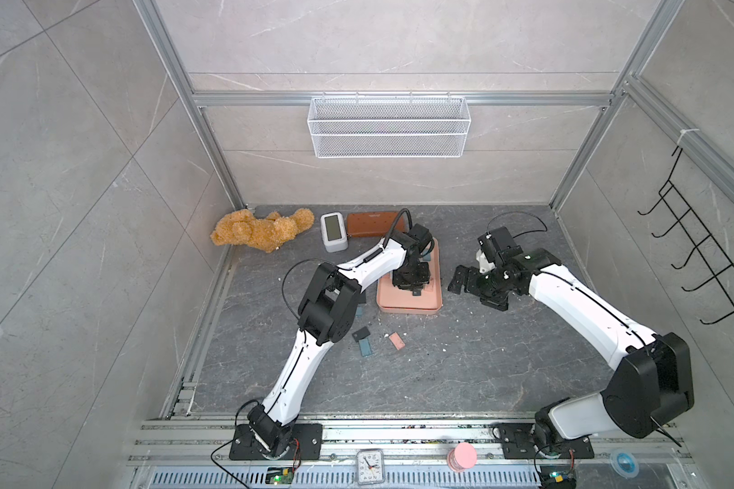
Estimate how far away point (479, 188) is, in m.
1.210
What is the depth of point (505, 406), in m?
0.808
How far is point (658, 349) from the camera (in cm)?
46.3
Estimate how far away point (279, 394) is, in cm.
64.1
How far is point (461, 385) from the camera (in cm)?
83.6
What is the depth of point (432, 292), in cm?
100.2
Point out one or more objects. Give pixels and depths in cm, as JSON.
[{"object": "pink eraser", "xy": [398, 343], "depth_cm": 89.7}, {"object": "teal eraser pile bottom", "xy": [366, 349], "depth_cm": 88.7}, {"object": "pink round cap", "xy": [463, 457], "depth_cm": 65.4}, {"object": "small analog clock", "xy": [370, 463], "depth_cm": 71.2}, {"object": "blue tape roll", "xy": [624, 463], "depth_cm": 73.1}, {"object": "brown teddy bear", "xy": [269, 233], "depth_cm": 100.8}]
